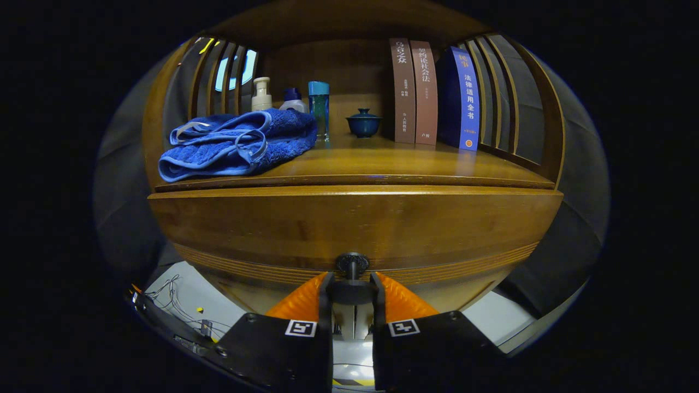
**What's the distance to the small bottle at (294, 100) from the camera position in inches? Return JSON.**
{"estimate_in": 11.4}

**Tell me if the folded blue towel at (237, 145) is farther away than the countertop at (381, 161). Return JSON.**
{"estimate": false}

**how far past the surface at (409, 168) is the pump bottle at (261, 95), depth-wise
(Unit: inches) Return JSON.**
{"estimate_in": 5.1}

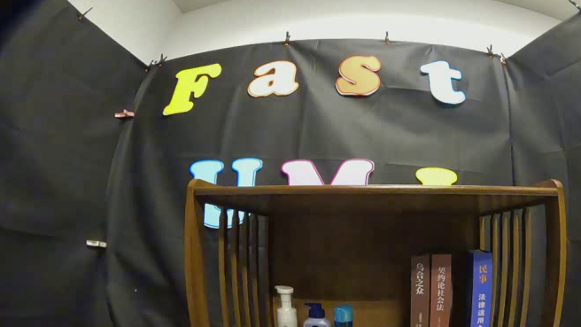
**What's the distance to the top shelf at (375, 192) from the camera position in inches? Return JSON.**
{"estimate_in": 14.0}

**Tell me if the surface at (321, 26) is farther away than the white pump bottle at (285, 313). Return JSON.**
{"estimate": true}

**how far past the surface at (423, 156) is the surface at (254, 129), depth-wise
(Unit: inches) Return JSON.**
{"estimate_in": 8.1}

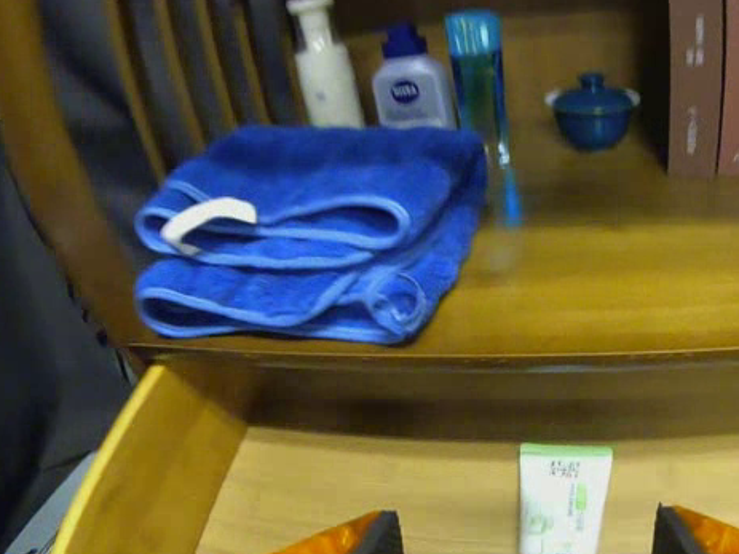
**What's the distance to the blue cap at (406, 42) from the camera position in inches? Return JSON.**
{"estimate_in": 14.9}

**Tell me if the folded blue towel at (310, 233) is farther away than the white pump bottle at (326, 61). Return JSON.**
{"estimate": false}

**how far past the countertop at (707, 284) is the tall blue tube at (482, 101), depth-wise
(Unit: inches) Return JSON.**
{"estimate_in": 6.1}

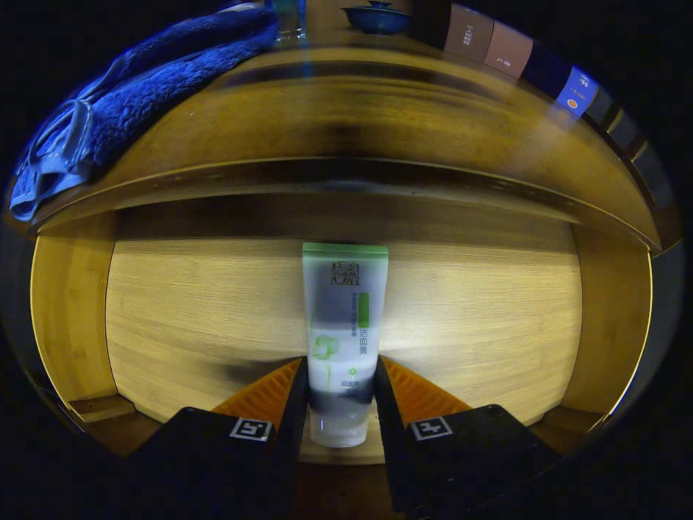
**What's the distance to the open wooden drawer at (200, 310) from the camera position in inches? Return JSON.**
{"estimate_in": 5.1}

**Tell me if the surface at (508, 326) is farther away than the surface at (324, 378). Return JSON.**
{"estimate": true}

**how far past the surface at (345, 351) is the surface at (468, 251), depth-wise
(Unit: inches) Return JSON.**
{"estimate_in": 0.9}

